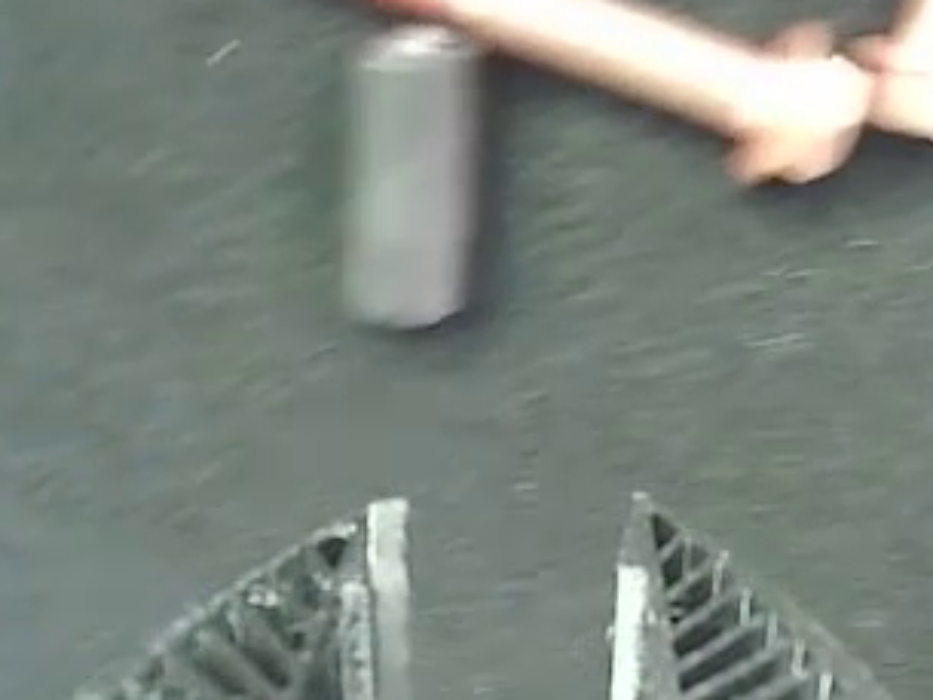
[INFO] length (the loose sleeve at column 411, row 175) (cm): 4
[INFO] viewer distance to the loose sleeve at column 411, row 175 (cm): 17
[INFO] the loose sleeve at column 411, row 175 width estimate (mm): 17
